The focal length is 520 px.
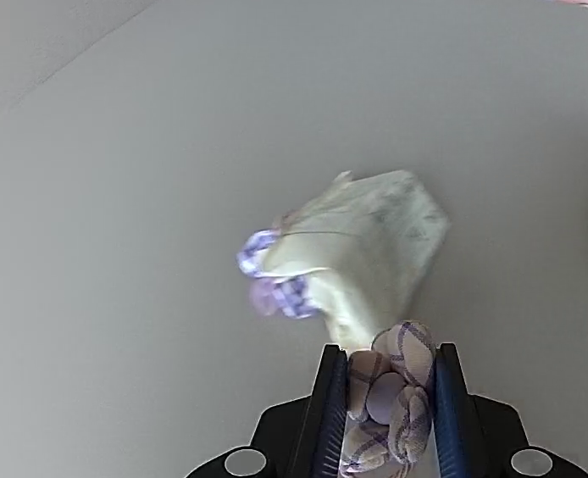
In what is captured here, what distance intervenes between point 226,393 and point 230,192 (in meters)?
0.108

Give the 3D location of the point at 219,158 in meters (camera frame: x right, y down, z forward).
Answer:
(-0.041, -0.044, 0.281)

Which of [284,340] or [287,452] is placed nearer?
[287,452]

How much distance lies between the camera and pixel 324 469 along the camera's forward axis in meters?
0.086

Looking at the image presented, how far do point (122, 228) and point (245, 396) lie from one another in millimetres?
115

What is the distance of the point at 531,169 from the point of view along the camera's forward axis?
24.7 cm

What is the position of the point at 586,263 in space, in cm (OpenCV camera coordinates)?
(12.7, 1.0, 20.3)

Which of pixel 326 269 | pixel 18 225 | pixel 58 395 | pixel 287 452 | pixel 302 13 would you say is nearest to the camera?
pixel 287 452

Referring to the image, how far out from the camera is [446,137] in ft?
0.889

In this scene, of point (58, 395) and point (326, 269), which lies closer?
point (326, 269)

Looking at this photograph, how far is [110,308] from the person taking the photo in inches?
8.65

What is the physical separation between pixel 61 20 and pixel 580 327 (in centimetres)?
43.0

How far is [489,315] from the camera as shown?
19.3 cm

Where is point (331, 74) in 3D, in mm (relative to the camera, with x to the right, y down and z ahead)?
(22, -107, 329)

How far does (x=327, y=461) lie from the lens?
0.292 feet

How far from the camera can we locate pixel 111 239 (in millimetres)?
249

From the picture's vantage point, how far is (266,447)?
3.42 inches

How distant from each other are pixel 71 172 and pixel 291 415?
0.248m

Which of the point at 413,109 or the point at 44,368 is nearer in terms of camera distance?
the point at 44,368

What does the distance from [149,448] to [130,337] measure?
0.166ft

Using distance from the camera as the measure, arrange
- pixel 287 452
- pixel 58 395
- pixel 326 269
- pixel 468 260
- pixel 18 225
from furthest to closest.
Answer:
pixel 18 225 > pixel 468 260 > pixel 58 395 > pixel 326 269 > pixel 287 452

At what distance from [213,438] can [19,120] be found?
297mm

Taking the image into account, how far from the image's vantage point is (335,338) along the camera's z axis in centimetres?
19.0
